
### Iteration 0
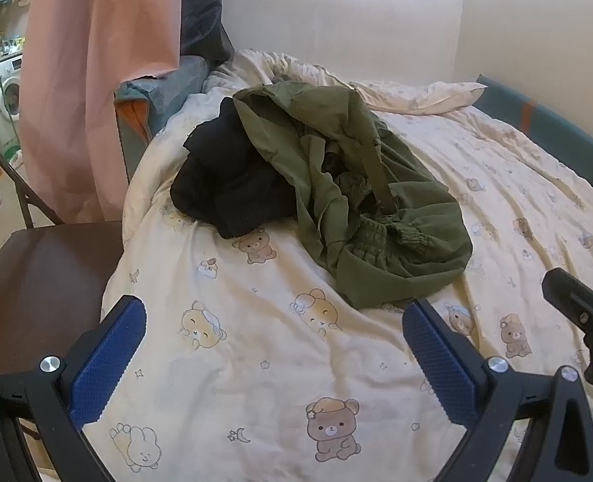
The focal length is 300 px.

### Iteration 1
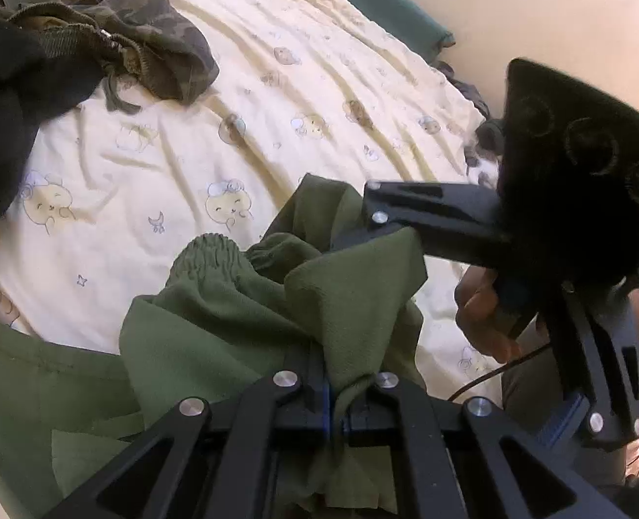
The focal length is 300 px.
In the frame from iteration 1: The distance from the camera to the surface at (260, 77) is 0.382 m.
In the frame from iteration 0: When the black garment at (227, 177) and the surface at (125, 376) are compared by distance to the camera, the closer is the surface at (125, 376).

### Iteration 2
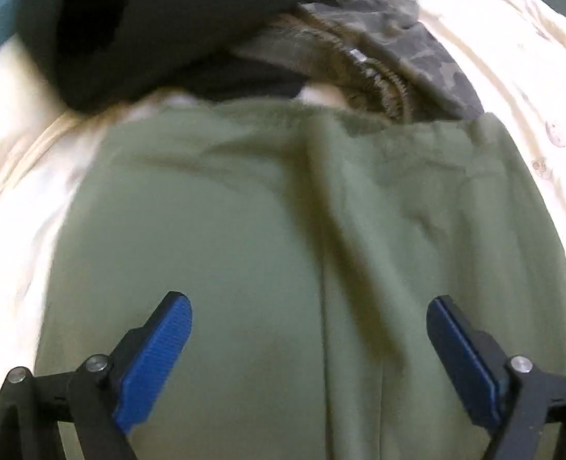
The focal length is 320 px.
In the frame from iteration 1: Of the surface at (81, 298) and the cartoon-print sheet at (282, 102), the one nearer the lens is the surface at (81, 298).
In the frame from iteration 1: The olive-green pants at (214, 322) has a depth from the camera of 0.112 m.
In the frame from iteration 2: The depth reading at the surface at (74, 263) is 0.173 m.
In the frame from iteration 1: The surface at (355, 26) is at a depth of 0.692 m.
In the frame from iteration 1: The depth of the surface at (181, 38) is 0.279 m.
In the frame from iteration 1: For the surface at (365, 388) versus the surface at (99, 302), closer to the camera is the surface at (365, 388).
